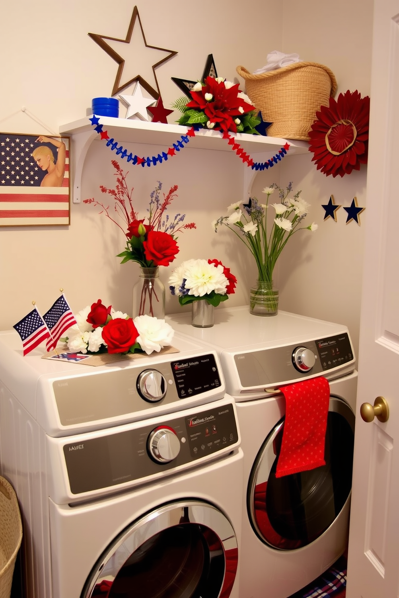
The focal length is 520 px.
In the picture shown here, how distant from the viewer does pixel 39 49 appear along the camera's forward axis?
1.69 meters

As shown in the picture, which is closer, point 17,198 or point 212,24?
point 17,198

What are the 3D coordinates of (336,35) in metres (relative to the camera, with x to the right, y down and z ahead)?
(0.55, -1.05, 2.06)

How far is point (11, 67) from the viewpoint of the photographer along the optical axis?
1646 mm

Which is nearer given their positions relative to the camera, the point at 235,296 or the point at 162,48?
the point at 162,48

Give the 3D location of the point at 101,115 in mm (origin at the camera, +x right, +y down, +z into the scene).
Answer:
(-301, -564, 1591)

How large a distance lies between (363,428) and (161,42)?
5.06ft

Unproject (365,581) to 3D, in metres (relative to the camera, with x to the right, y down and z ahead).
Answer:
(0.47, 0.79, 1.45)

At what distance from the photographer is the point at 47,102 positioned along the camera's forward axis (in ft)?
5.69

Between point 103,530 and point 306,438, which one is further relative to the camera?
point 306,438

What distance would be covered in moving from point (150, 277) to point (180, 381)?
48 cm

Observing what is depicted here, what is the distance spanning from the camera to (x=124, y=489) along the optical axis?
4.17 ft

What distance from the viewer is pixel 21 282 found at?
1775 millimetres

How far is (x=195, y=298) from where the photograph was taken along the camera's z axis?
1.83 meters

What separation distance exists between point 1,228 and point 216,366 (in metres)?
0.85

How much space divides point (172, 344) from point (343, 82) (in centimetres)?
128

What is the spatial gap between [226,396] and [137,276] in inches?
28.6

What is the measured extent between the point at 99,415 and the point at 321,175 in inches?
56.5

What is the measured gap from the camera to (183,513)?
1.34m

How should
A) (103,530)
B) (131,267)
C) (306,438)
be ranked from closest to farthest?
1. (103,530)
2. (306,438)
3. (131,267)

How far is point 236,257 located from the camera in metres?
2.33

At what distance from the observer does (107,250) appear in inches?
77.0

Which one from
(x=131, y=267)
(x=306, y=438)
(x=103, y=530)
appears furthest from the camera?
(x=131, y=267)
